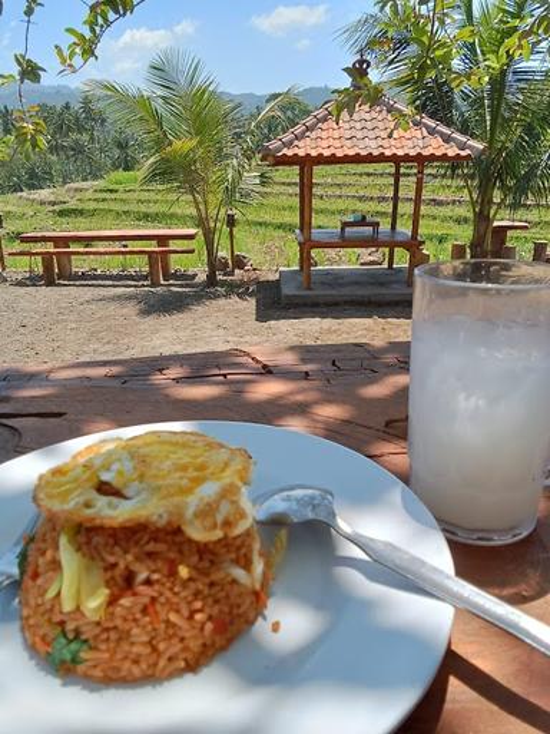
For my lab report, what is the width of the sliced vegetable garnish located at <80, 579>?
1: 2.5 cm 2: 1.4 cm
1
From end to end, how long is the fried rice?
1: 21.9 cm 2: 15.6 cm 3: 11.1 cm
3
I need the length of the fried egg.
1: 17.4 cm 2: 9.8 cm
2
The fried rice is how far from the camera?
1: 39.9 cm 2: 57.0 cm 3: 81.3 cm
1
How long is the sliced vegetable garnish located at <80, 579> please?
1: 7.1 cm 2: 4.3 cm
2
